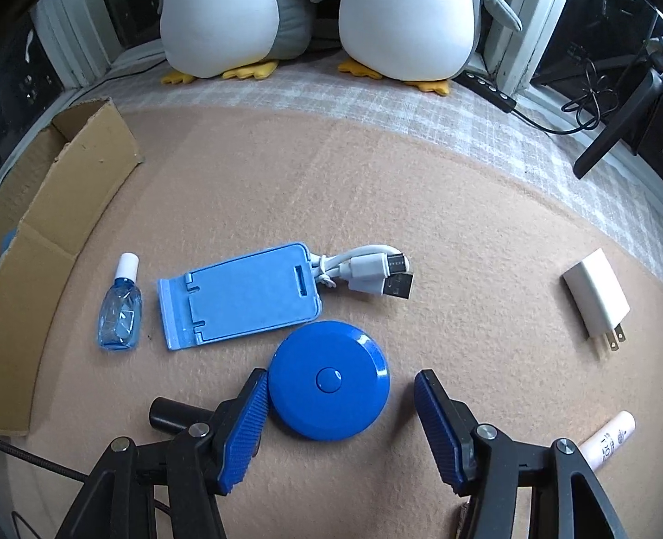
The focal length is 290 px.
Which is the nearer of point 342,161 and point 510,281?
point 510,281

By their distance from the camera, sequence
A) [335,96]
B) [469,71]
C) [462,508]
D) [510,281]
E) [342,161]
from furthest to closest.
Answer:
[469,71], [335,96], [342,161], [510,281], [462,508]

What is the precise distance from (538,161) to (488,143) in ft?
0.17

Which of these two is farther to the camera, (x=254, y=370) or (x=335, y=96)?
(x=335, y=96)

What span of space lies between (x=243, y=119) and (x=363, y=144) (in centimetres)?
9.8

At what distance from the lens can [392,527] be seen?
88 mm

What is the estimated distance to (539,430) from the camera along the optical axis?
0.336ft

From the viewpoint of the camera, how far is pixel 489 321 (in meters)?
0.13

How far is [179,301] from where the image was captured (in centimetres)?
12.6

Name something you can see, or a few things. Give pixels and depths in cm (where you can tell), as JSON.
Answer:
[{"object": "light blue phone stand", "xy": [240, 295], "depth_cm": 12.4}, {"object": "clear blue dropper bottle", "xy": [119, 312]}, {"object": "white charger", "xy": [595, 295]}, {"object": "deep blue round case", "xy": [328, 380], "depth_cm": 10.4}]

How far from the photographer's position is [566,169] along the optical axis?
18.4 centimetres

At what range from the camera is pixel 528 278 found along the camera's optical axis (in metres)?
0.14

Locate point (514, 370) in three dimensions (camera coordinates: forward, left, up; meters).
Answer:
(0.117, -0.094, -0.049)

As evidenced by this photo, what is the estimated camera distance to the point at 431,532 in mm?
85

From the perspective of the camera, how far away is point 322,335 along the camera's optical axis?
111 millimetres

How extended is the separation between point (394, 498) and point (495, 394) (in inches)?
2.74

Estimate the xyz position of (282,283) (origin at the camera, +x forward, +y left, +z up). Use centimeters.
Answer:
(12.4, 2.1, -0.6)

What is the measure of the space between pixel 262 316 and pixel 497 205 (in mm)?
156
